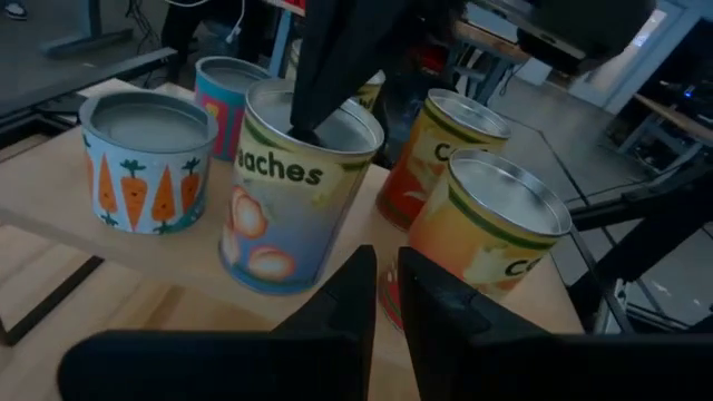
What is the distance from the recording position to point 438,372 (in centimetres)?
7.2

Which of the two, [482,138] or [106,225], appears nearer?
[106,225]

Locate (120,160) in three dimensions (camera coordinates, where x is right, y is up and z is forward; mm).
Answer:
(-113, 20, 170)

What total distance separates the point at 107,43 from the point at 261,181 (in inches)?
116.61

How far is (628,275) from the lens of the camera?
445mm

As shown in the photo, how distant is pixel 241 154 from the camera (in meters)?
0.159

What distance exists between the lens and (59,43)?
2118 mm

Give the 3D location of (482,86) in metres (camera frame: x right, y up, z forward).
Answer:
(0.666, 0.629, 1.928)

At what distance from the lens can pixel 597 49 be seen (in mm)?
114

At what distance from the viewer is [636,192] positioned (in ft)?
1.331

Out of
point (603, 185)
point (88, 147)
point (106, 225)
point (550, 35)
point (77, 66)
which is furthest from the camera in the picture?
point (603, 185)

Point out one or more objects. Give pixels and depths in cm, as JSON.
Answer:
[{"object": "pink-and-blue can", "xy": [228, 87], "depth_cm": 25.9}, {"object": "carrot-patterned can", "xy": [148, 158], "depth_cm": 17.1}]

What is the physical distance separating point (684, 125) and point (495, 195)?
5.309 m

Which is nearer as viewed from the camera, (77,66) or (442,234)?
(442,234)

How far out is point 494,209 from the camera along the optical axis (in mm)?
167

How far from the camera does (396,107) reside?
2278 millimetres

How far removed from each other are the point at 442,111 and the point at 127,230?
0.206 metres

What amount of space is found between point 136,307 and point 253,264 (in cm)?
20.4
